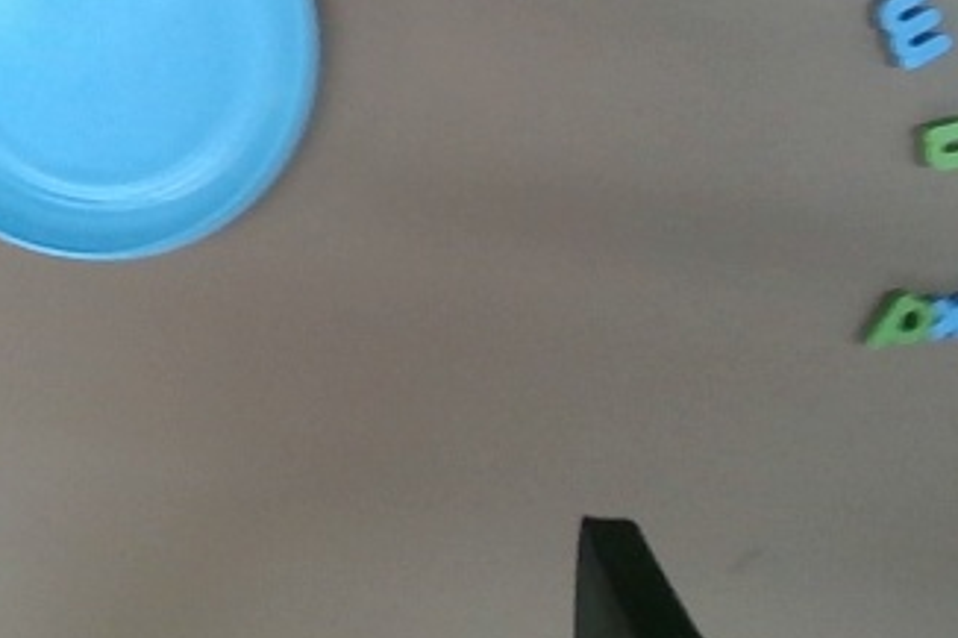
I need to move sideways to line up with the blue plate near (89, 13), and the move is 9.3cm to the left.
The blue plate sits 52.6cm from the camera.
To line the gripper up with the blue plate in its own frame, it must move 9.4cm up.
